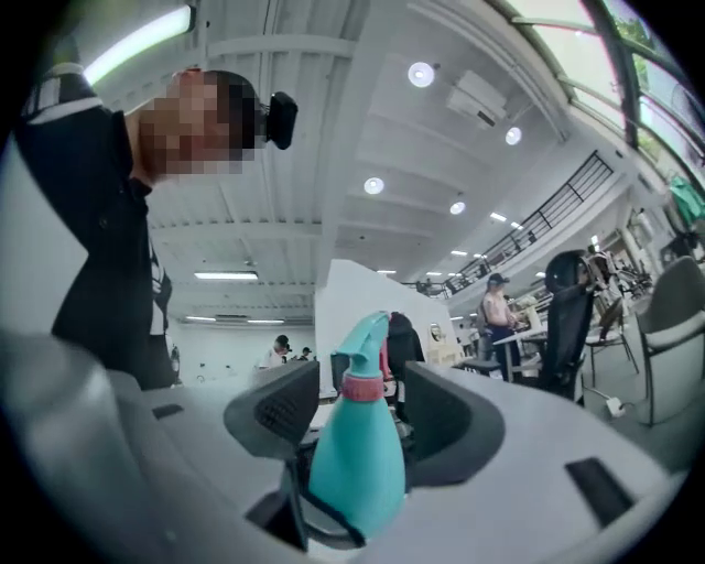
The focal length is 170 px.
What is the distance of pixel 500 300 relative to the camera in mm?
1654

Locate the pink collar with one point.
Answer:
[362,386]

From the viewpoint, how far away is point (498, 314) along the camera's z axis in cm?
159.9
